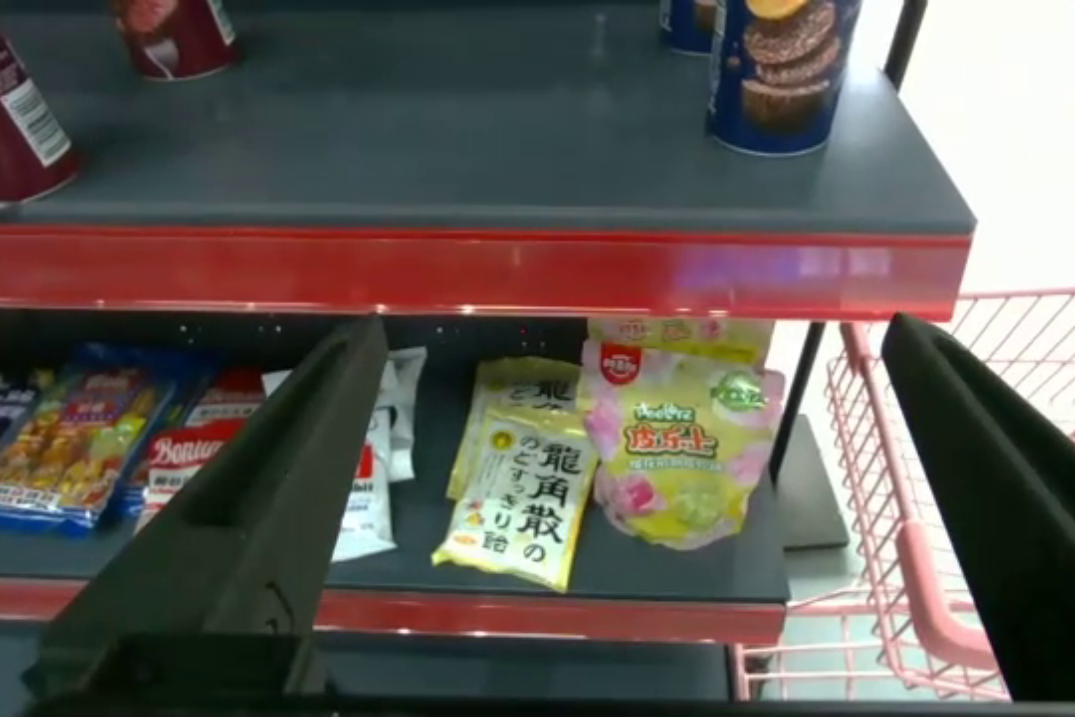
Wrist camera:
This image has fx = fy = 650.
- 10 inches wide hole, the green pouch at x=687, y=449 pass or not
A: No
B: Yes
- B
- Tell me which of the green pouch at x=687, y=449 and the pink cart at x=926, y=578 sits nearer to the lens.
A: the pink cart
B: the green pouch
- A
